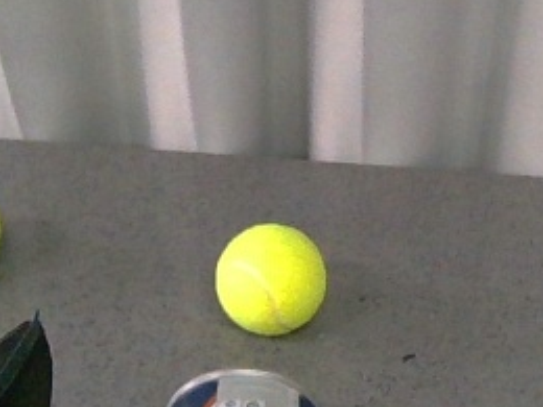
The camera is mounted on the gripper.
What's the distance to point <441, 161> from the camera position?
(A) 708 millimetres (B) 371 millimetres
A
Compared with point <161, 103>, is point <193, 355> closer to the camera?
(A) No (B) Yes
B
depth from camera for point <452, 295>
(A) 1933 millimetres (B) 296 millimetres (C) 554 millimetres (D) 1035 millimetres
C
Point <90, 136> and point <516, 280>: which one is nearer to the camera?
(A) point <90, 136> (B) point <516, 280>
B
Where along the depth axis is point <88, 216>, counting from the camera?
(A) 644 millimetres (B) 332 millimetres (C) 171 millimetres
A
